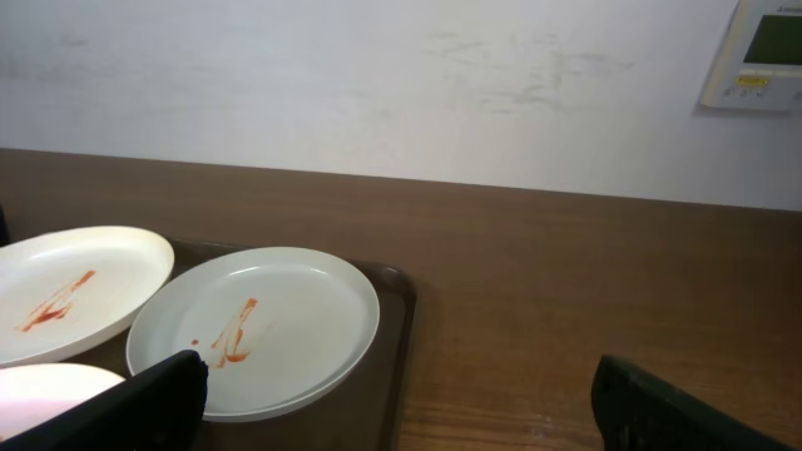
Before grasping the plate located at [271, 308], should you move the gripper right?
No

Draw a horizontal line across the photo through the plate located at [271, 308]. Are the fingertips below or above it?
Below

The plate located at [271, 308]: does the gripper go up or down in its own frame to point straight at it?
Down

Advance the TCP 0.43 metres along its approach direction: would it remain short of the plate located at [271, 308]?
No

